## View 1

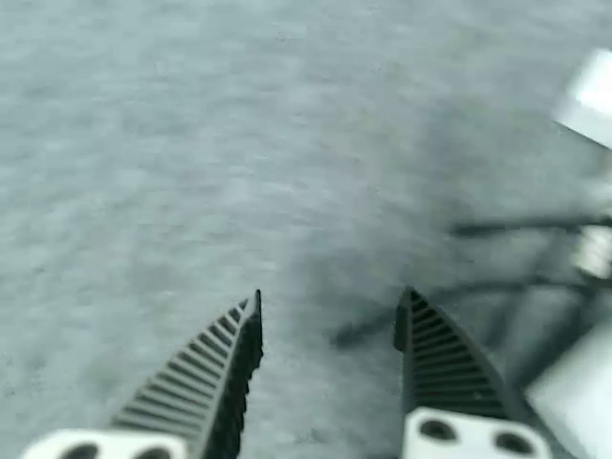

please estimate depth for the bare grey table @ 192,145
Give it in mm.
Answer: Somewhere near 203 mm.
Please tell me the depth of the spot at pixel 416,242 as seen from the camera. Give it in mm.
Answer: Approximately 182 mm.
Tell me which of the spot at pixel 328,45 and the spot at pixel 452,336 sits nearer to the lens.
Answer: That's the spot at pixel 452,336.
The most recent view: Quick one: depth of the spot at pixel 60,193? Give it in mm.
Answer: I'd say 201 mm.
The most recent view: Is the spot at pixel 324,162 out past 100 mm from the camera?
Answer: yep
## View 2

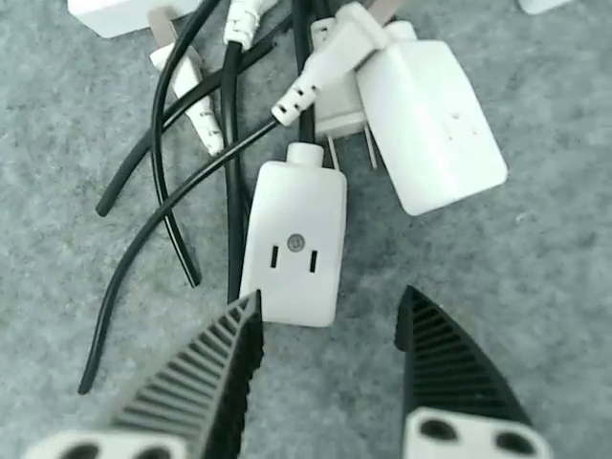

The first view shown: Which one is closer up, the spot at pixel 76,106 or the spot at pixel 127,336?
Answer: The spot at pixel 127,336 is the nearer one.
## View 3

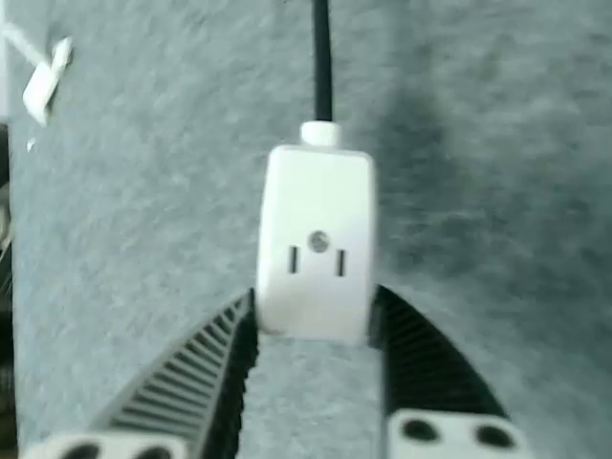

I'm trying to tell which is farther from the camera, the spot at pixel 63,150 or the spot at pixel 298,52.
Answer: the spot at pixel 63,150
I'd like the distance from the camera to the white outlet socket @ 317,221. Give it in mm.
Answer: Around 116 mm.
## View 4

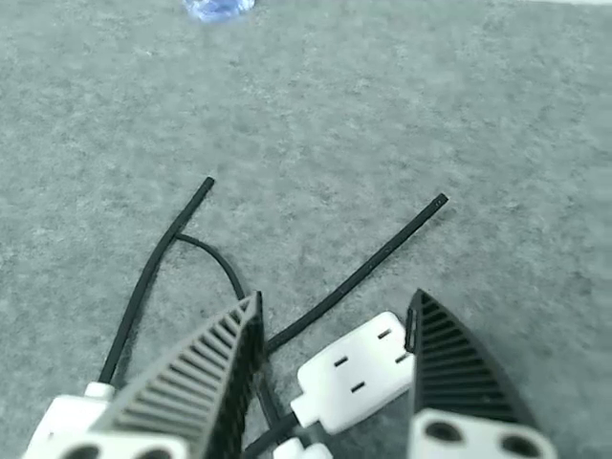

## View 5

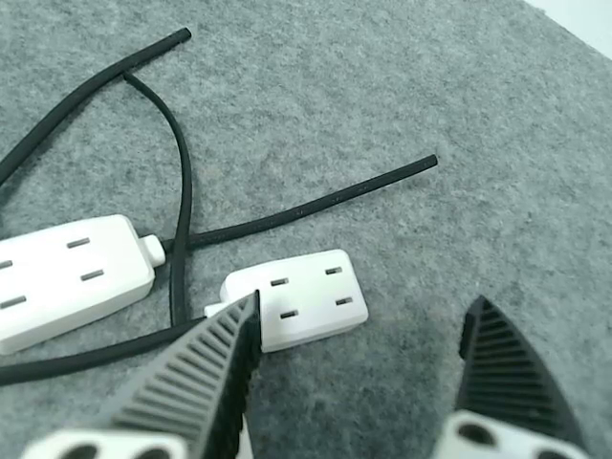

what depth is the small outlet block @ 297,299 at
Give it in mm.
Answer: About 154 mm.
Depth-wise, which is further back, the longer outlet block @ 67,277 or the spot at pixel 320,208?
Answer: Probably the spot at pixel 320,208.
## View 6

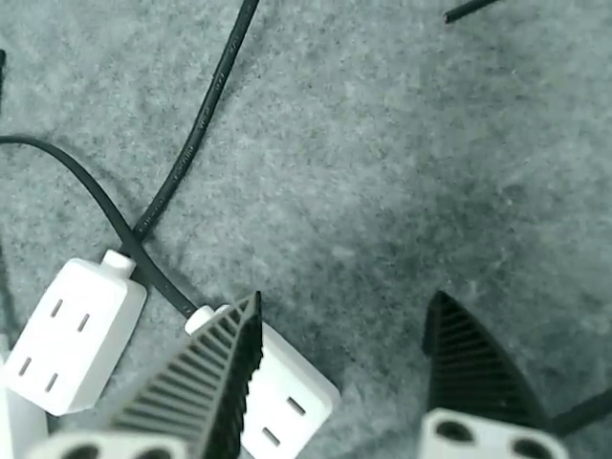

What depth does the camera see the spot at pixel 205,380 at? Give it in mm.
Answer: I'd estimate 89 mm.
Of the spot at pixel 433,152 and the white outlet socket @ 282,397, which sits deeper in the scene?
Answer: The spot at pixel 433,152 is further away.
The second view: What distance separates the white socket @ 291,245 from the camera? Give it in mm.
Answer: Around 133 mm.
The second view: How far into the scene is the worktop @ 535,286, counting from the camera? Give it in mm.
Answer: Close to 139 mm.
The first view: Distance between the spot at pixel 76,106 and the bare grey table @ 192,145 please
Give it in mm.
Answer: roughly 64 mm
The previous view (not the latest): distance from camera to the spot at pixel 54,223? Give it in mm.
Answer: Roughly 159 mm.
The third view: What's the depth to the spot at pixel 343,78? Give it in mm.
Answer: Approximately 167 mm.
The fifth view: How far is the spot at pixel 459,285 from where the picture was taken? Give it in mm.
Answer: Maybe 202 mm.
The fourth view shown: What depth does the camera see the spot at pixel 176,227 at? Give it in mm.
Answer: Roughly 243 mm from the viewpoint.
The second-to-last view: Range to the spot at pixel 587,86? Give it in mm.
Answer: It's about 319 mm away.
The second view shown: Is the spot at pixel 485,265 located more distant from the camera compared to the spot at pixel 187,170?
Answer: nope
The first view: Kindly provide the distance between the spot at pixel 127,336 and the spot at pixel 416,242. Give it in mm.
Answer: Approximately 127 mm.
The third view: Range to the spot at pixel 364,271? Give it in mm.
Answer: 115 mm from the camera.
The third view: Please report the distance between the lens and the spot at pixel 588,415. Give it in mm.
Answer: About 114 mm from the camera.
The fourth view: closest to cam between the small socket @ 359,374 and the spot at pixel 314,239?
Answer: The small socket @ 359,374 is closer.
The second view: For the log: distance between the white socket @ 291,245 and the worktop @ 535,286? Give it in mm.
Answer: About 79 mm.
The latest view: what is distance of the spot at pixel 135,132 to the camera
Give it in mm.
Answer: It's 179 mm away.
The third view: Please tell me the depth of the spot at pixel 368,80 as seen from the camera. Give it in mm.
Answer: Maybe 160 mm.
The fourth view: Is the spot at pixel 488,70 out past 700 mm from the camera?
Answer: nope
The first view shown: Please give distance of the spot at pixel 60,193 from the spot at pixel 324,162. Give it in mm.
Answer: They're about 123 mm apart.
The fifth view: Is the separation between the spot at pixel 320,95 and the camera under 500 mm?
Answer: yep
